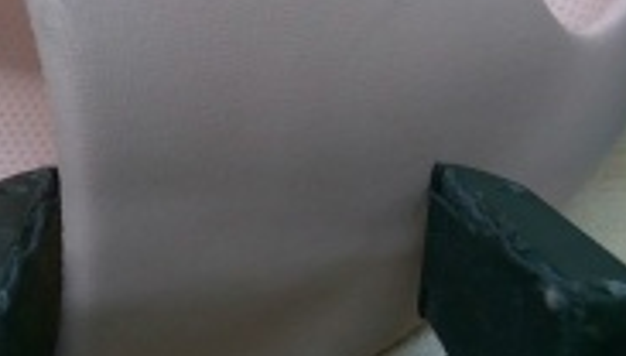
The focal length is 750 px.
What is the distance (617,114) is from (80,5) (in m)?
0.095

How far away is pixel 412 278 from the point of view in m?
0.109

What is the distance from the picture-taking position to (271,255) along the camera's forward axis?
0.297 feet

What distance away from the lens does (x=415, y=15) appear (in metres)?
0.093

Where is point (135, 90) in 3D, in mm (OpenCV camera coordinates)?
(-18, -9, 75)

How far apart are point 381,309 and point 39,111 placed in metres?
0.080

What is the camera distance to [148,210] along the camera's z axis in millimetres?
80

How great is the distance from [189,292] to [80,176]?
20 millimetres

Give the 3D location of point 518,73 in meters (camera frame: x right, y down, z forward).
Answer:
(0.026, -0.014, 0.104)

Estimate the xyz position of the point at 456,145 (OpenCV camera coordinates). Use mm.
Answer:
(18, -4, 102)

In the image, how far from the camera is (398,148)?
9.6 cm

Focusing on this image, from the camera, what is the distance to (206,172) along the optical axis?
82 mm

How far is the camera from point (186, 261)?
0.275ft

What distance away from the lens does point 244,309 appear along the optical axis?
0.300 feet

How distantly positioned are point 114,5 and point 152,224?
24 mm

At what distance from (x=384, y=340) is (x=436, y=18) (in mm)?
62

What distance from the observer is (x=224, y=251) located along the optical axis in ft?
0.284
